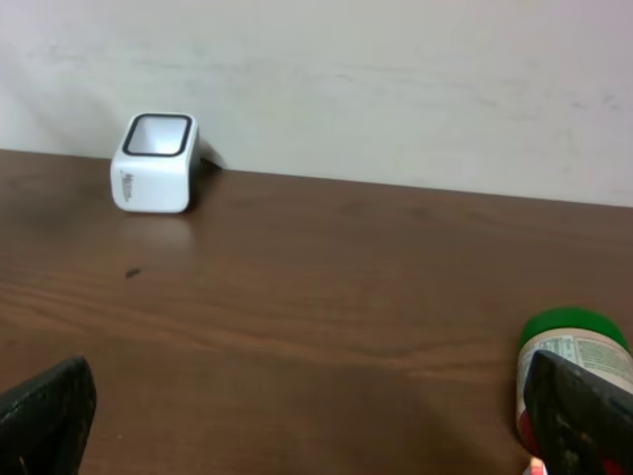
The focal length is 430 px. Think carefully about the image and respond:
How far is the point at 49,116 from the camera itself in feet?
2.005

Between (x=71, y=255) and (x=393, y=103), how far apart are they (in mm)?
422

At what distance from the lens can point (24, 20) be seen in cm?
55.0

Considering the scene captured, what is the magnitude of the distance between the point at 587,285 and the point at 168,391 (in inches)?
16.08

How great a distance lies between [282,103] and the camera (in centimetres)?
57.5

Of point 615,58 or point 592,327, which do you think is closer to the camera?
point 592,327

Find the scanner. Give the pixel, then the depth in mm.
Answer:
(158,161), 476 mm

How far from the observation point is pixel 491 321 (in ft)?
1.244

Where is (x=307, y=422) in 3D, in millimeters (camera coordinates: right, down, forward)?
(-6, 121, 278)

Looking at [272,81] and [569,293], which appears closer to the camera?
[569,293]

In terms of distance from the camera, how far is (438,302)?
1.304ft

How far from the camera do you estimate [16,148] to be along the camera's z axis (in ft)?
2.103

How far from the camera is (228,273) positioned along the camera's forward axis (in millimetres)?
411

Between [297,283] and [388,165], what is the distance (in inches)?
10.79

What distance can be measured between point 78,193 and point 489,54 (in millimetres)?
542

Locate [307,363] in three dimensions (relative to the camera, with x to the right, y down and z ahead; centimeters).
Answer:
(-0.7, 9.4, 32.2)

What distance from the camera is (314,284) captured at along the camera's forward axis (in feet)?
1.335

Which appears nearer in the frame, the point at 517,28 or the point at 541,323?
the point at 541,323

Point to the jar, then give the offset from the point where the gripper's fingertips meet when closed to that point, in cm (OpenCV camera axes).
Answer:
(576, 350), offset (15.8, 3.3, 16.4)
